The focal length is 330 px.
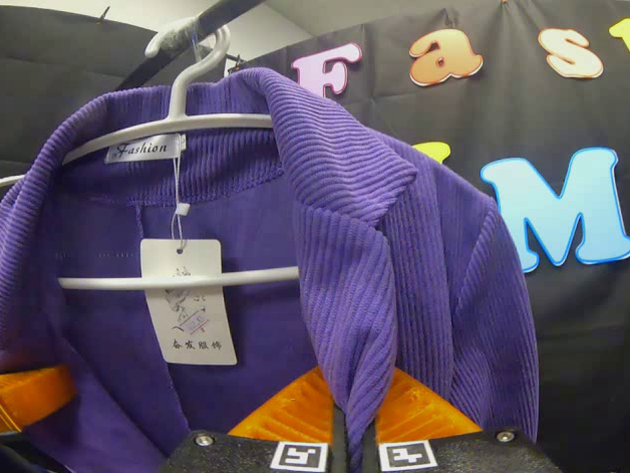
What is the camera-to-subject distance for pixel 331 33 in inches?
38.41

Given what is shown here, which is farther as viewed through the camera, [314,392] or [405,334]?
[405,334]

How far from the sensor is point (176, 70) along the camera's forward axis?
1019 millimetres

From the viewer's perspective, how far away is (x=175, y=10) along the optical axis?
138.5cm

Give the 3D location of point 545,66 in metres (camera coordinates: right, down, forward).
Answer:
(0.616, -0.515, 0.587)

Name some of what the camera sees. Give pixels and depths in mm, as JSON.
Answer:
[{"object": "purple ribbed jacket", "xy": [351, 241], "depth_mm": 118}, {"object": "white paper tag", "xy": [191, 301], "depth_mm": 173}]

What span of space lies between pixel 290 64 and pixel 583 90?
1.00 m

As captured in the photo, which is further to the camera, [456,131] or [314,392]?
[456,131]

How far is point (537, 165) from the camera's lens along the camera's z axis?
604 millimetres

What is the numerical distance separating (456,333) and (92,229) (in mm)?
230

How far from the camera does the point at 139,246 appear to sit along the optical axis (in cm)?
17.4

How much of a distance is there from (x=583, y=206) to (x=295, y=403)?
0.75 m

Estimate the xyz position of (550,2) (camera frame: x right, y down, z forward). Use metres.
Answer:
(0.751, -0.864, 0.556)

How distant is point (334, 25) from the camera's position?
6.707ft

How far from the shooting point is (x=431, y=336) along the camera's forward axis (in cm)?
13.6

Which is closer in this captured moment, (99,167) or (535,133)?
(99,167)

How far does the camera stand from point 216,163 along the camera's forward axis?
0.17 metres

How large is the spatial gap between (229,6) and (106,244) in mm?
175
